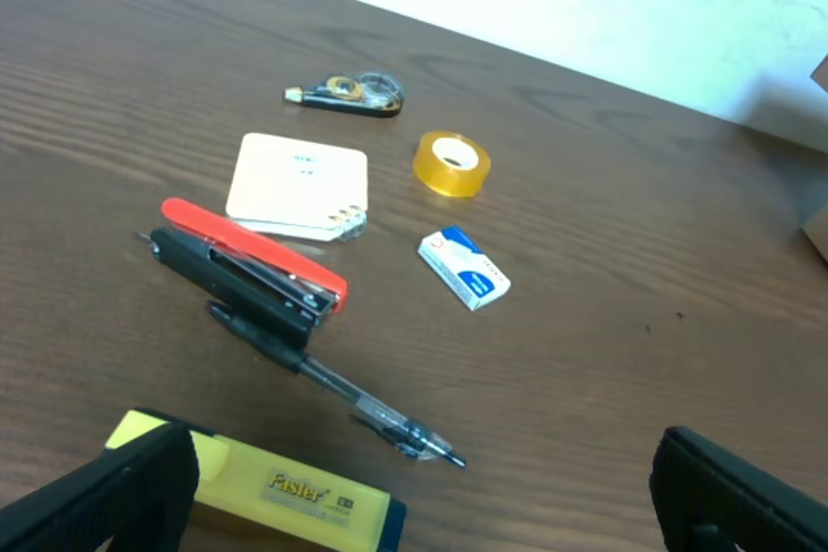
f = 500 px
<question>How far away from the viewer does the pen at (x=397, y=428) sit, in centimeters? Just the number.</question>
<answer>22.7</answer>
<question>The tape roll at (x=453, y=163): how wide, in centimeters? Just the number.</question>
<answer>5.2</answer>
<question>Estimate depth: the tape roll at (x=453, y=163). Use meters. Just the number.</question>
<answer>0.358</answer>
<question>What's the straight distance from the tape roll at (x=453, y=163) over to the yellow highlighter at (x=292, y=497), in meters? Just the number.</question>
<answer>0.247</answer>
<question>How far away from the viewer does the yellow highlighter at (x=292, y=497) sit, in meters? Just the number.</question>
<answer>0.191</answer>
